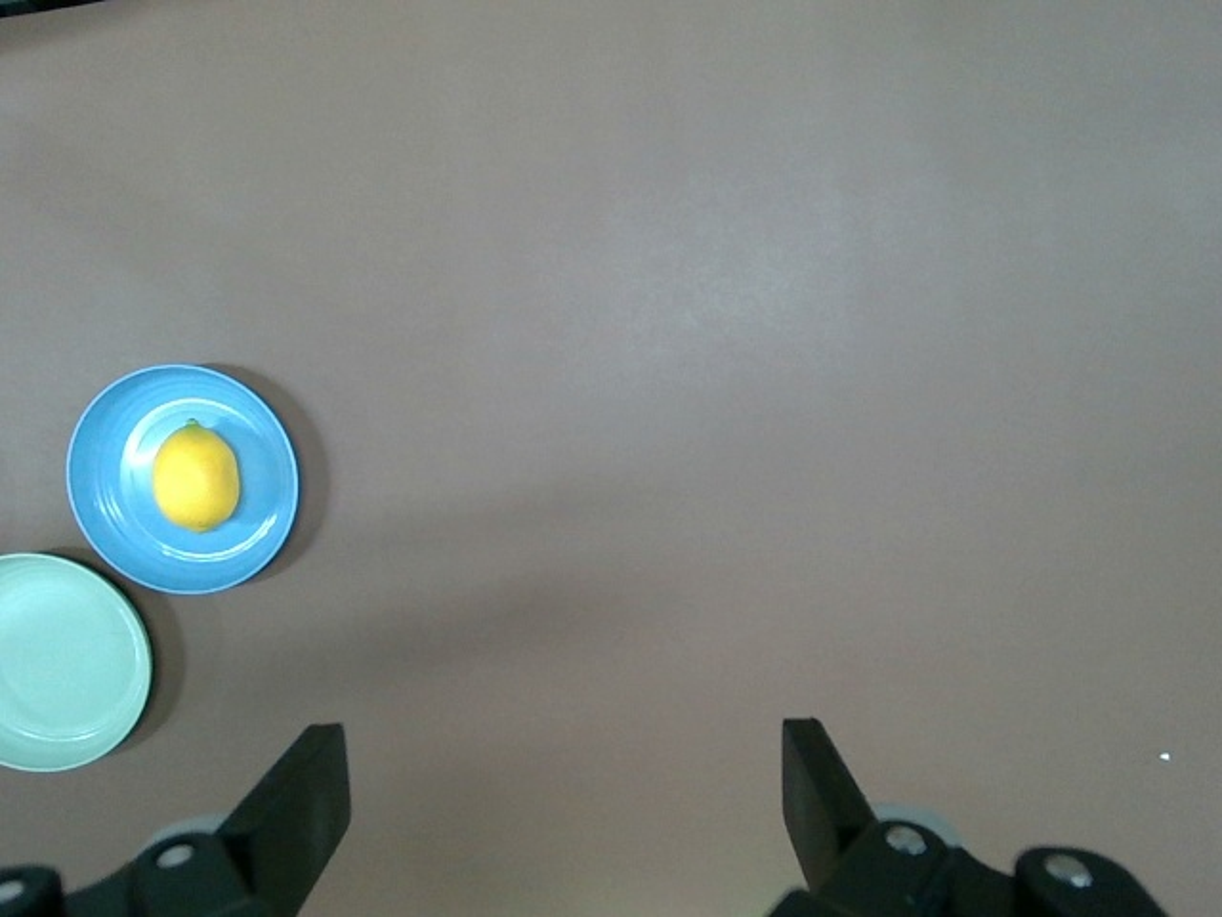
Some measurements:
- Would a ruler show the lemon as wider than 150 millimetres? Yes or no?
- no
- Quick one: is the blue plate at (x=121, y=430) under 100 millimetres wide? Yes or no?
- no
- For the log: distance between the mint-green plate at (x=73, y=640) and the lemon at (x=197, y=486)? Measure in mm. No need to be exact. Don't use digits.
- two hundred eighteen millimetres
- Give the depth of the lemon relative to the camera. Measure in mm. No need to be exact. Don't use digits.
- five hundred eighty-eight millimetres
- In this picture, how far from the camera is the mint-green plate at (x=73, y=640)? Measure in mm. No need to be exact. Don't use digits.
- six hundred fifty-six millimetres
